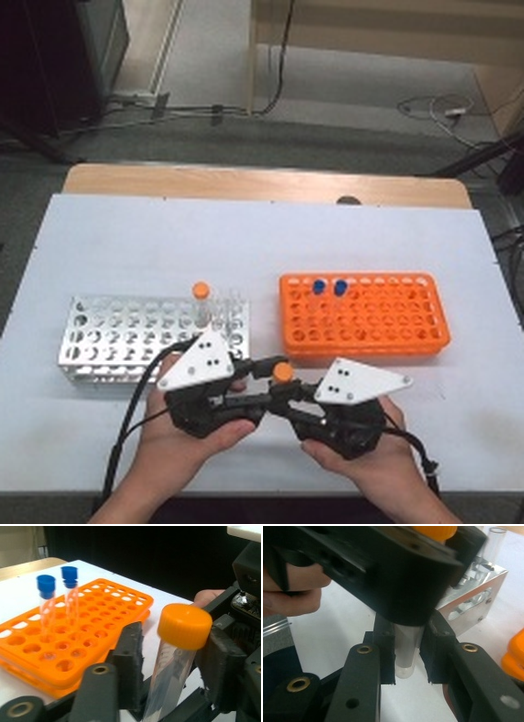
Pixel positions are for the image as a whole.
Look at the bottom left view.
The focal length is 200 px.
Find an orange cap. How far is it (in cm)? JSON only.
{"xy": [184, 626], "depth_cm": 8.0}
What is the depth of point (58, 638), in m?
0.239
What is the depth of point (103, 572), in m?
0.541
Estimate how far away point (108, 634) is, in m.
0.263
